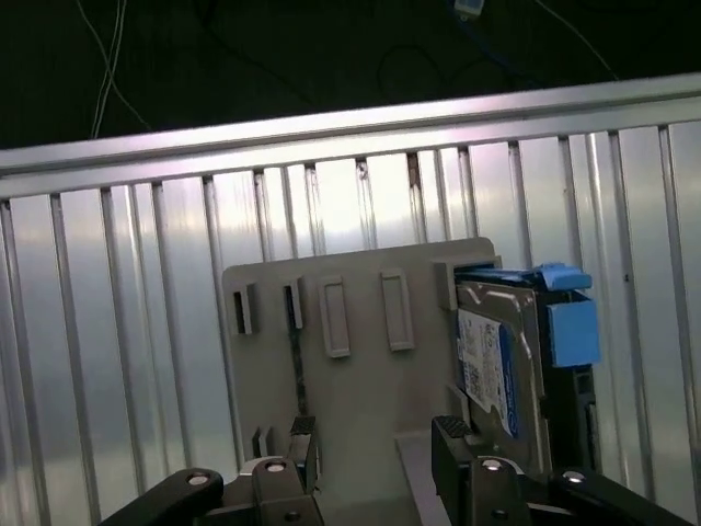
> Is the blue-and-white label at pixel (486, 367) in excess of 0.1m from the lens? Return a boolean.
True
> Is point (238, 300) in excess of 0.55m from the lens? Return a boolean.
False
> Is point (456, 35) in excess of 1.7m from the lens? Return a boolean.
False
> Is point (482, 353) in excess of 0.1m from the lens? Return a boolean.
True
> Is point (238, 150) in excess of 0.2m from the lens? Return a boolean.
True
